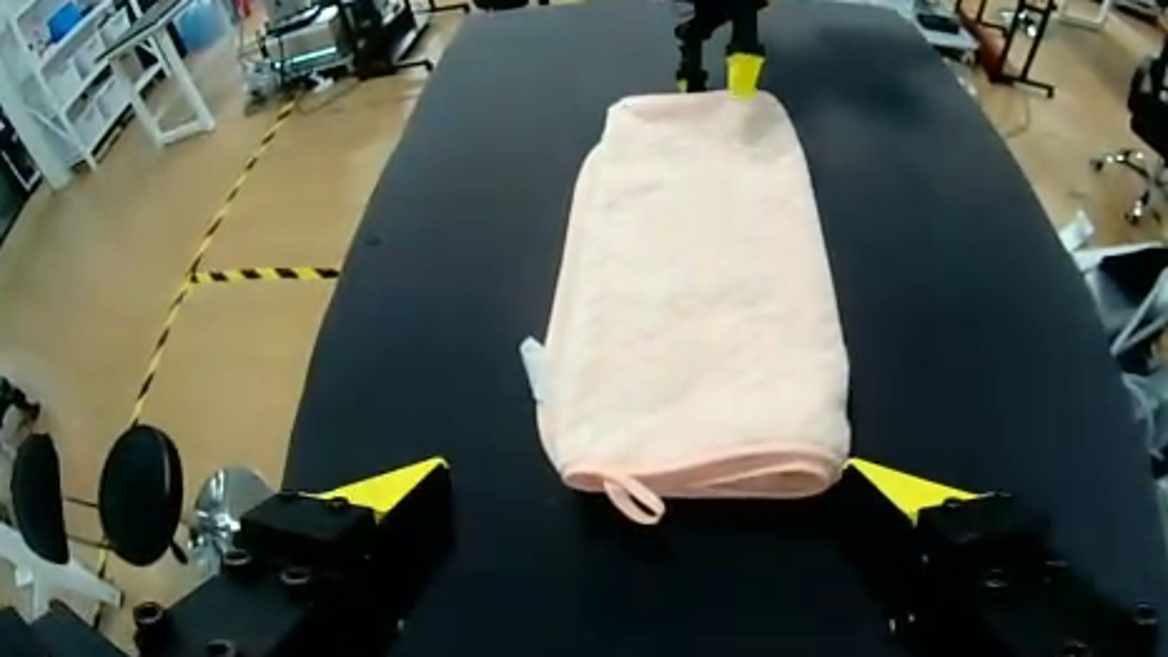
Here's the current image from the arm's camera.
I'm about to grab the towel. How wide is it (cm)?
19.1

